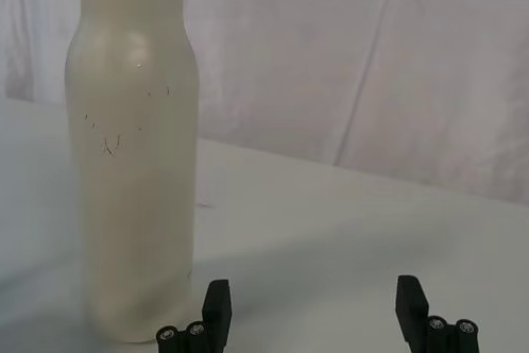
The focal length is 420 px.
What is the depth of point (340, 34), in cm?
53.6
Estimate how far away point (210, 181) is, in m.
0.47
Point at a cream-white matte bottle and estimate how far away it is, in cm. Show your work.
Pixel: (130, 66)
Endpoints: (70, 136), (195, 136)
Apparent size = 195 - 70 = 125 px
Physical size ≈ 6.0 cm
Depth = focal length · physical size / apparent size = 420 · 6.0 / 125 = 20.2 cm
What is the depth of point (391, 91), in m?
0.55
